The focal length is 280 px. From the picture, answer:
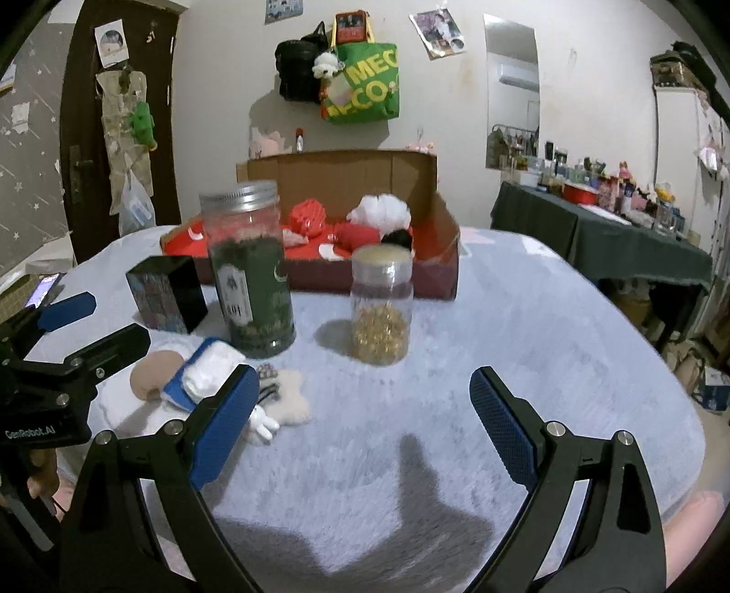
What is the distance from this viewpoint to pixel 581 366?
0.178 meters

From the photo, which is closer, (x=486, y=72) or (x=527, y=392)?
(x=527, y=392)

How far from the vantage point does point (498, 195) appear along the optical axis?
4.070 feet

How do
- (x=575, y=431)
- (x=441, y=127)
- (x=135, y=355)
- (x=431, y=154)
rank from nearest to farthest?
(x=135, y=355)
(x=575, y=431)
(x=431, y=154)
(x=441, y=127)

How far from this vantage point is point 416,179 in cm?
45.5

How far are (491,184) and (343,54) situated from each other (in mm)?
921

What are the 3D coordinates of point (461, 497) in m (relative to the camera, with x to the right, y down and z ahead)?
(0.050, 0.104, 0.107)

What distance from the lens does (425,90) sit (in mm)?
1045

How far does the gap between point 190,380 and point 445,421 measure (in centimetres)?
15.9

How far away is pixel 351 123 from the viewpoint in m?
1.081

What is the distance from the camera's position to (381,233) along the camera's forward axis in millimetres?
402

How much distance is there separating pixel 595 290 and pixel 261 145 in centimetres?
138.9

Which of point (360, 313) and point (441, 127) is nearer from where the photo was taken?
point (360, 313)

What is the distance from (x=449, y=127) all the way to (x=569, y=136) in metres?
0.692

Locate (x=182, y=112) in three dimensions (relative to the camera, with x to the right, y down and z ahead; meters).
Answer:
(-1.054, -1.043, 1.145)

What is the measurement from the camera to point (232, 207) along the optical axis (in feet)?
0.501

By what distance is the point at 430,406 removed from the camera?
0.537ft

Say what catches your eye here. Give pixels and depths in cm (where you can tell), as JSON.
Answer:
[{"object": "white roll", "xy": [210, 374], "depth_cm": 15.5}, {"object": "cluttered table", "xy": [607, 228]}, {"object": "puff", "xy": [153, 374], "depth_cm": 16.4}]
